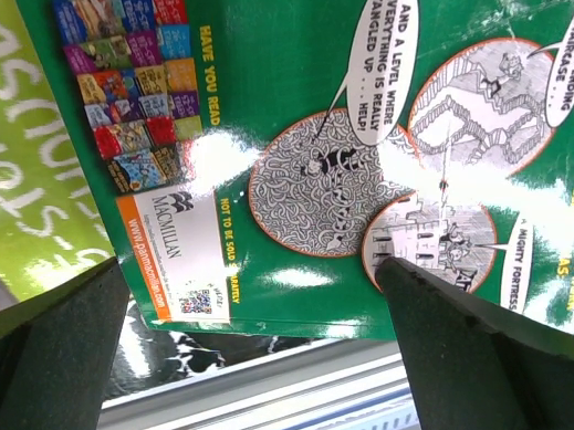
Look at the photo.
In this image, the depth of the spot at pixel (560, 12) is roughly 110 mm.
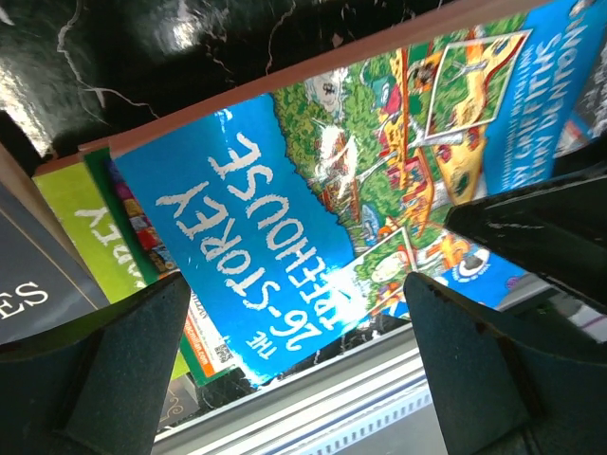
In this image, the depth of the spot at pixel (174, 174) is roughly 117 mm.
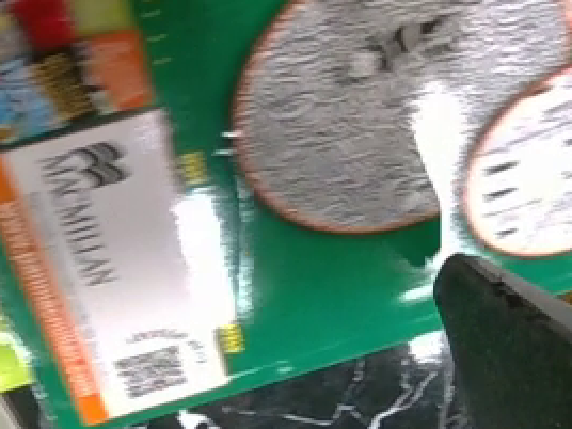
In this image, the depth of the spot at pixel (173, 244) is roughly 135 mm.
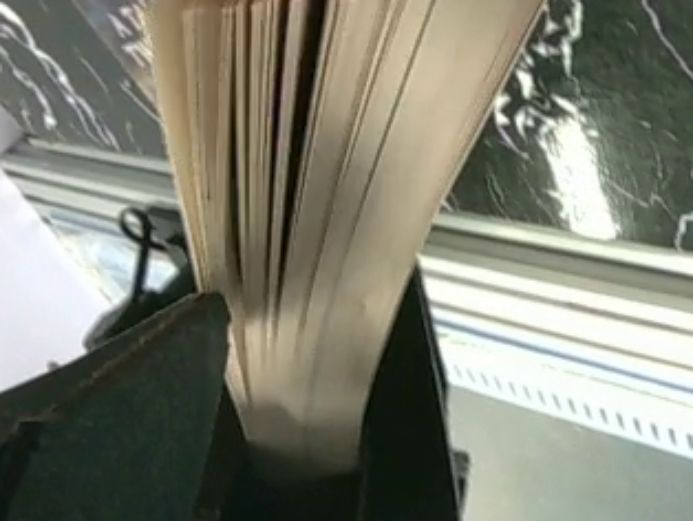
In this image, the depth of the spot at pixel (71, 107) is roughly 647 mm.
